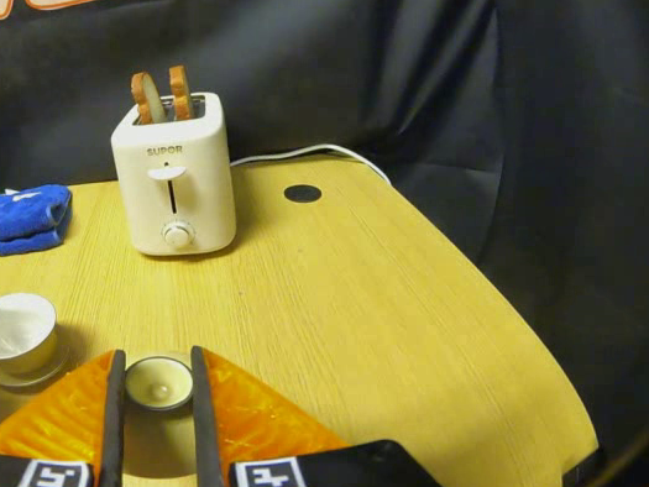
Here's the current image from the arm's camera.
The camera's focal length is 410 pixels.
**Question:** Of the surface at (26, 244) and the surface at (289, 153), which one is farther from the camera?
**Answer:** the surface at (289, 153)

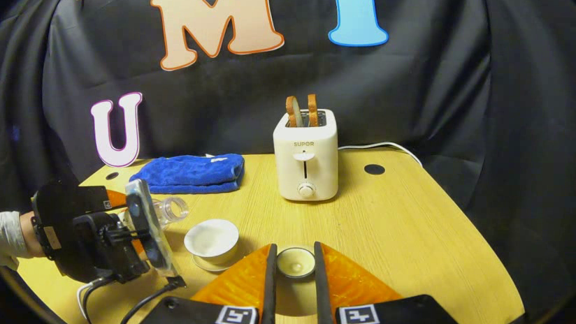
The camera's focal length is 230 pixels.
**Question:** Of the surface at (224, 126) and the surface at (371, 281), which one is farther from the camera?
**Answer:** the surface at (224, 126)

